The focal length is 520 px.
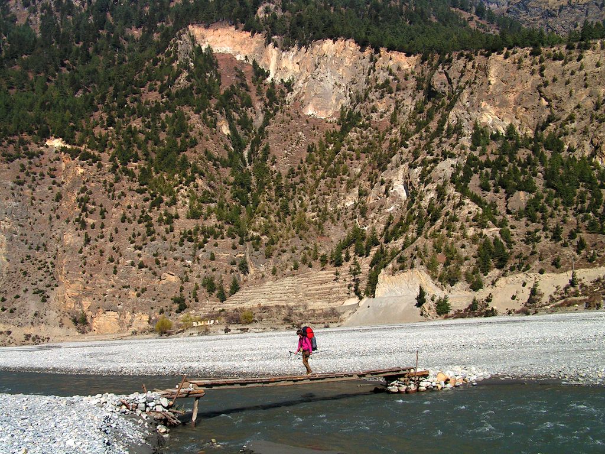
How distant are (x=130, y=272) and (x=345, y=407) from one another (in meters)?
48.7

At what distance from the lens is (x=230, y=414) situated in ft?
57.7

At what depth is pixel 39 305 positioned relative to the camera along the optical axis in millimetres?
60656

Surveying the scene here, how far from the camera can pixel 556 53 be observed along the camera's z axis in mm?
63594

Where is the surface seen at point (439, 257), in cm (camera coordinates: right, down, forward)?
(1307, 290, 4909)

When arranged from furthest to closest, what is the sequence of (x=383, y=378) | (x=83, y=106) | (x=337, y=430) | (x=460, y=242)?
(x=83, y=106), (x=460, y=242), (x=383, y=378), (x=337, y=430)

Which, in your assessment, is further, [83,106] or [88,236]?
[83,106]

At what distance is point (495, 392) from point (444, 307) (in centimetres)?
2910

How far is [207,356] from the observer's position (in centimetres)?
3219

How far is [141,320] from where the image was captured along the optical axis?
58.1m

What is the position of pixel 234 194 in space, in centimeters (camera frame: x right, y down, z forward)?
(-961, -462, 7262)

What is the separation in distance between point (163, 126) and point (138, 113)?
4.93 meters

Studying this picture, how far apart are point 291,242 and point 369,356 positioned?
130ft

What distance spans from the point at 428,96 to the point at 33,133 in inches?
2235

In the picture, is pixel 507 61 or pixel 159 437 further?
pixel 507 61

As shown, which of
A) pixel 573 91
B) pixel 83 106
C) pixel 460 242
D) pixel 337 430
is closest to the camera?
pixel 337 430

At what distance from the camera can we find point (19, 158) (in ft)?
233

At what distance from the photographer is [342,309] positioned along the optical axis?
2044 inches

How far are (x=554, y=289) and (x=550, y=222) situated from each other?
879 centimetres

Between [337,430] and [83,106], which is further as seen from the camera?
[83,106]

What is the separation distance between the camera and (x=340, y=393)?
19.2 meters

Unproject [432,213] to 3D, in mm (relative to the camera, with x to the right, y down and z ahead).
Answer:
(13852, -1483, 55094)

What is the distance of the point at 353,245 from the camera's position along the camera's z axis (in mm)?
61312
